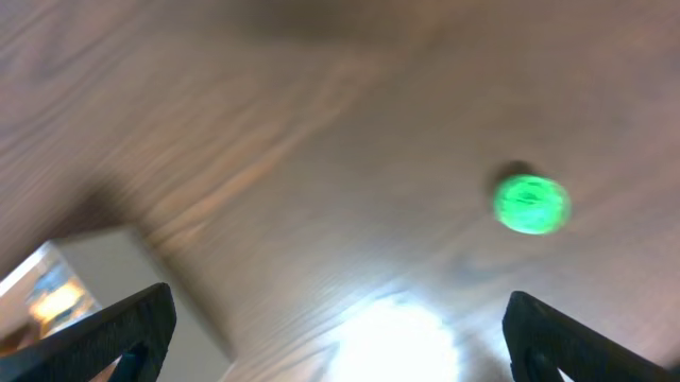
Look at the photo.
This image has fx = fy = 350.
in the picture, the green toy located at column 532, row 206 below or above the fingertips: above
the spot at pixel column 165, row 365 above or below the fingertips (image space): below
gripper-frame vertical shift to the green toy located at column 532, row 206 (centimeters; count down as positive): 6.7
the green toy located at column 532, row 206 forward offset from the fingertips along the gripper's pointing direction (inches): 7.8
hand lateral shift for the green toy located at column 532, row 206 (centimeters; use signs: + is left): -17.0
